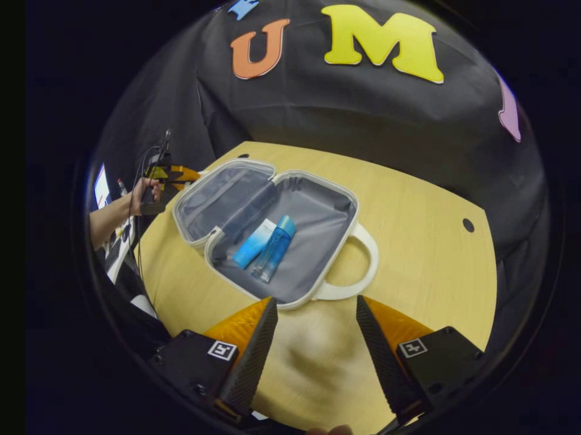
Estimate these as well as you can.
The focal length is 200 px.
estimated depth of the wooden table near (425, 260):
35cm
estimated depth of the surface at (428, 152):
52cm
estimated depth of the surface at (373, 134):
59cm
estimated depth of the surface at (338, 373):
22cm
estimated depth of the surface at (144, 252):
45cm
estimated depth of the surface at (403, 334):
8cm
